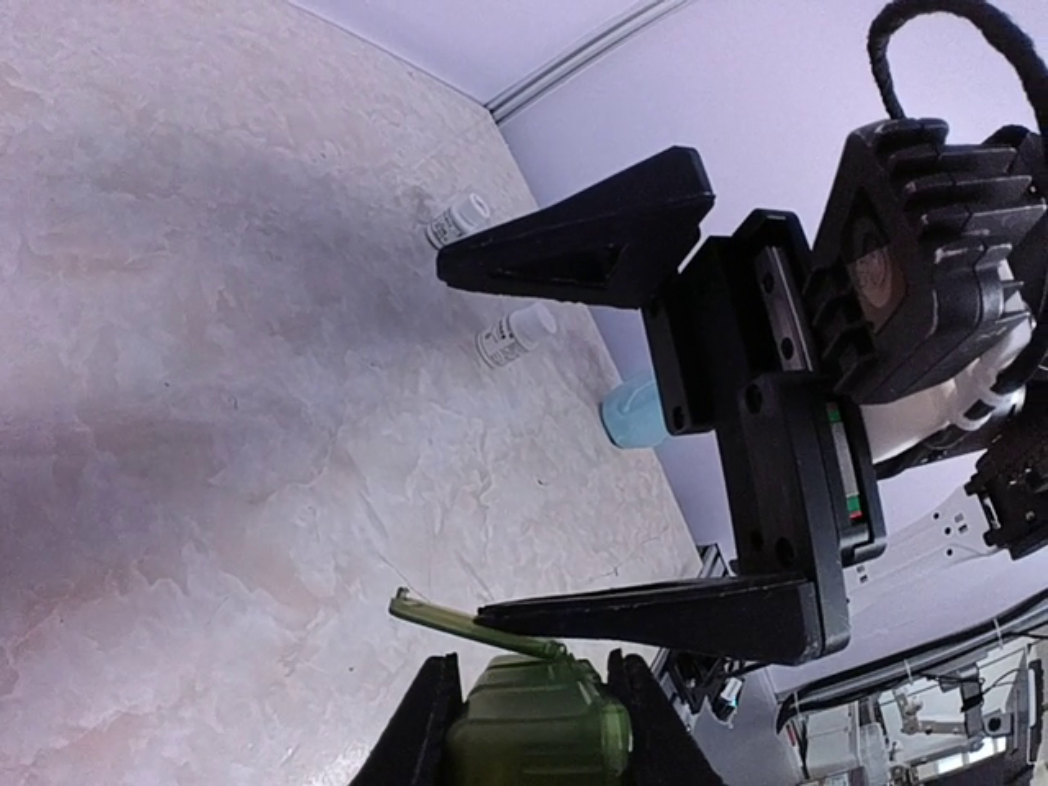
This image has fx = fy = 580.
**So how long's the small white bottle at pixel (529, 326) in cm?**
6.6 centimeters

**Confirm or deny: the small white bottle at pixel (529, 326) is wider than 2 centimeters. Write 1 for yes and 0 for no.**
1

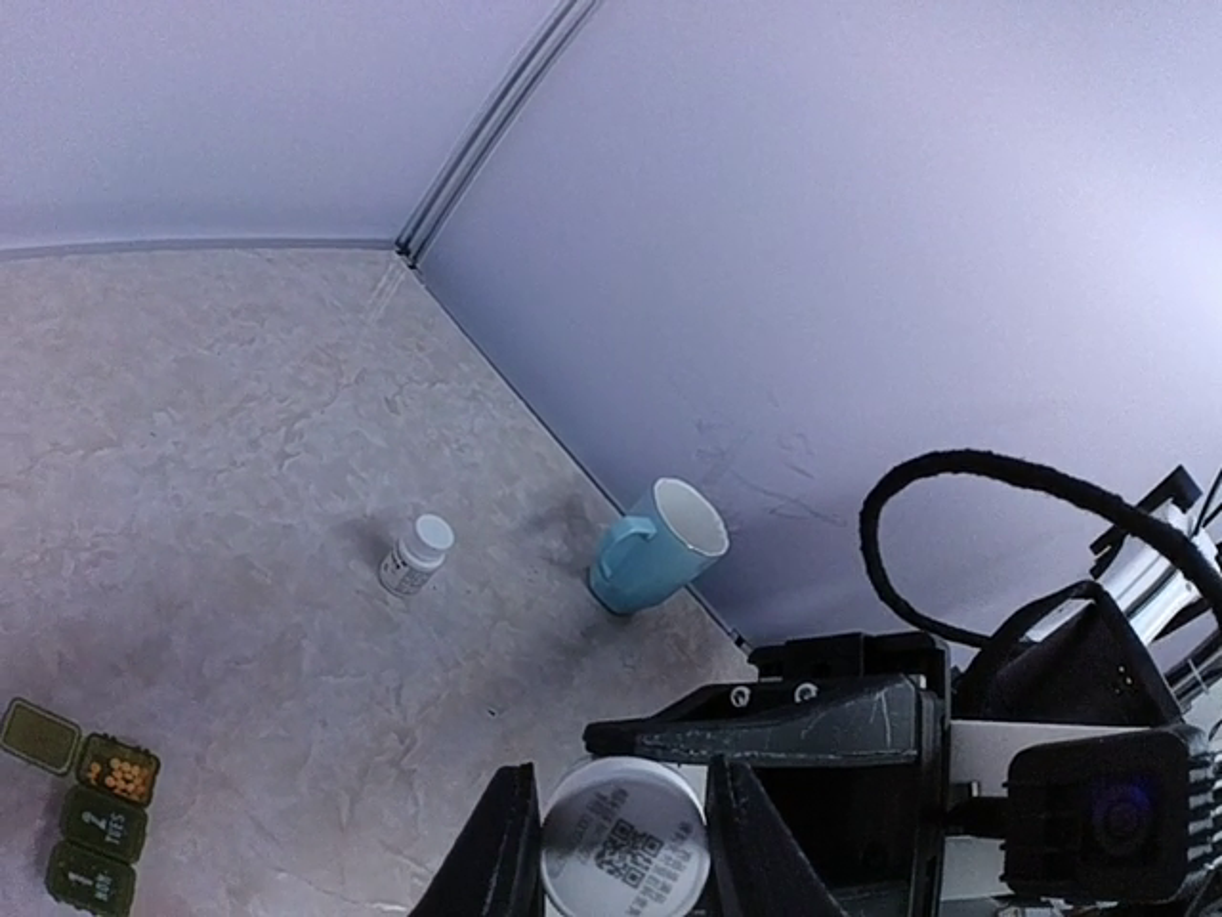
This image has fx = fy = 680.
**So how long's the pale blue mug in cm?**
12.7 centimeters

